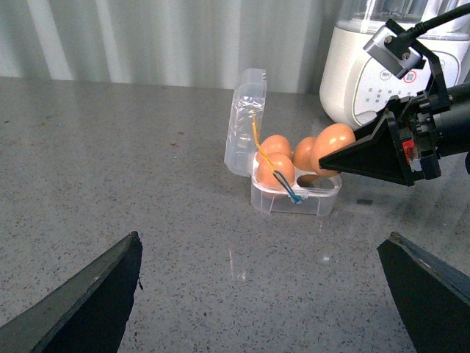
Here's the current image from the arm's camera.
gap between jaw tips and the box at (x=294, y=200) (mm)? Answer: 207 millimetres
Where does the egg at (x=333, y=143) sit laterally compared with the fingertips (mm)? Answer: right: 89 millimetres
In the direction the gripper is pointing, how far off is the egg at (x=333, y=143) (mm)? Answer: 192 millimetres
